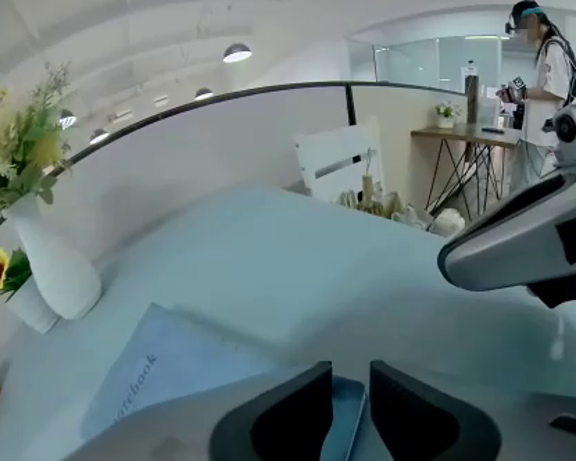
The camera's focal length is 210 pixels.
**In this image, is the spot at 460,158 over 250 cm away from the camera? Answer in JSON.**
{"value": false}

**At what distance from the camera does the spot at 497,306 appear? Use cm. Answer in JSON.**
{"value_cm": 10.3}

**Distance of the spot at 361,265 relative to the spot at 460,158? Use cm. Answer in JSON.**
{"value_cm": 200.2}

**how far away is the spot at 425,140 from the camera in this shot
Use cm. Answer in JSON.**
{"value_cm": 117.7}

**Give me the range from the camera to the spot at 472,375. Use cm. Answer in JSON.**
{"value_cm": 7.5}

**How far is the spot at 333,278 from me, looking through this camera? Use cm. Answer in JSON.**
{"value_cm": 19.1}

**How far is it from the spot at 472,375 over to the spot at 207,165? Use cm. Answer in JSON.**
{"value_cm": 68.5}

